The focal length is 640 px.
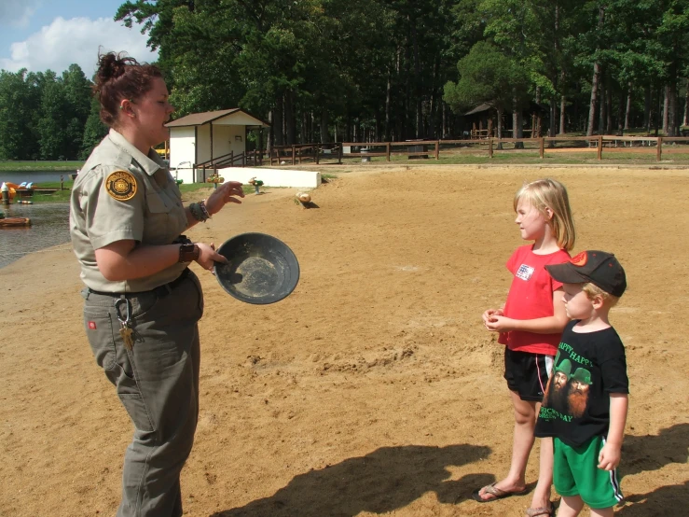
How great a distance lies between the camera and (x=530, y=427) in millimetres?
3133

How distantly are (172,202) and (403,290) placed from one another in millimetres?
5662

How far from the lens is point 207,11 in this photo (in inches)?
1565

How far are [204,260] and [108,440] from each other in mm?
2102

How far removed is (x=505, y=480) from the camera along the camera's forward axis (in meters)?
3.19

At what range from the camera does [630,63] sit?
112ft

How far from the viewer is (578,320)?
2.56 meters

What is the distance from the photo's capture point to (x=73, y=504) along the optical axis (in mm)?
3328

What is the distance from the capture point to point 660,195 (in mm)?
15477

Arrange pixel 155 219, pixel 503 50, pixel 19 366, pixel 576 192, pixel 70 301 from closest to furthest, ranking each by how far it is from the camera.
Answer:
1. pixel 155 219
2. pixel 19 366
3. pixel 70 301
4. pixel 576 192
5. pixel 503 50

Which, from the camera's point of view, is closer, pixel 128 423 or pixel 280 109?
pixel 128 423

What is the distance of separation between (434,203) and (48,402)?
13.1 m

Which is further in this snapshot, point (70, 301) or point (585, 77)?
point (585, 77)

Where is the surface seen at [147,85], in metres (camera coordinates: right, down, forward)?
(-0.75, -0.66, 2.46)

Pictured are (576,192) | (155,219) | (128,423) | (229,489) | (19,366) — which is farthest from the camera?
(576,192)

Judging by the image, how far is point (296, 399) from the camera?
4.65 m

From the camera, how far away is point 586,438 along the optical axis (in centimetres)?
244

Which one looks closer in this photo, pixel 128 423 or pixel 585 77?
pixel 128 423

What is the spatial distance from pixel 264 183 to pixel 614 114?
59.9m

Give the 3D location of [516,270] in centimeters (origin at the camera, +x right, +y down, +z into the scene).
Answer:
(81, 6, 304)

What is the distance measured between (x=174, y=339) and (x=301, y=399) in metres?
2.24

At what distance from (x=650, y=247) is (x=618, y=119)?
66.7 metres

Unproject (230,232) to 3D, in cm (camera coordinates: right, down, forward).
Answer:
(-259, -58, 1462)
